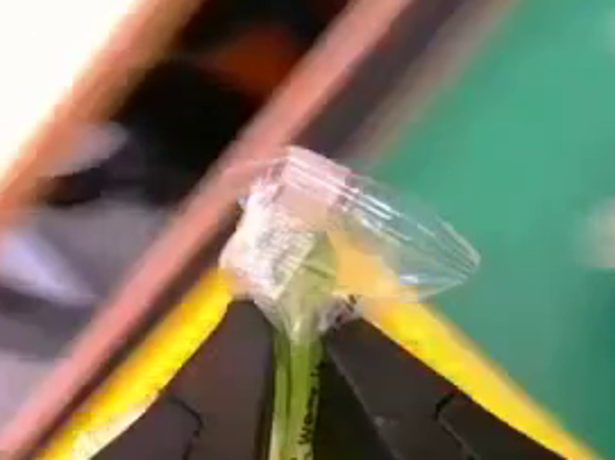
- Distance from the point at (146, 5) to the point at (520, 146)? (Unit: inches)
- about 6.3 inches
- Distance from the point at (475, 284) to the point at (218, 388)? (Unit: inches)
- about 7.5 inches
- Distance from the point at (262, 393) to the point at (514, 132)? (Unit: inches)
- about 8.2 inches
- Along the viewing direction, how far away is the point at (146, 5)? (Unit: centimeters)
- about 30.4 centimeters
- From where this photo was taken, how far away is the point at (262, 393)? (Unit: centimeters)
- about 7.7 centimeters
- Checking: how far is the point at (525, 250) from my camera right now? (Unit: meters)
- about 0.254 meters
